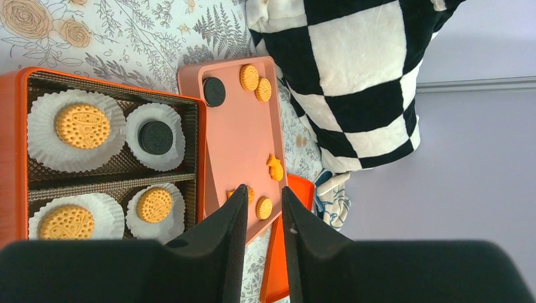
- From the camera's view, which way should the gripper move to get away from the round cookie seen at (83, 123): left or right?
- right
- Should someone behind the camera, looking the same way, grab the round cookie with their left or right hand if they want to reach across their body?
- right
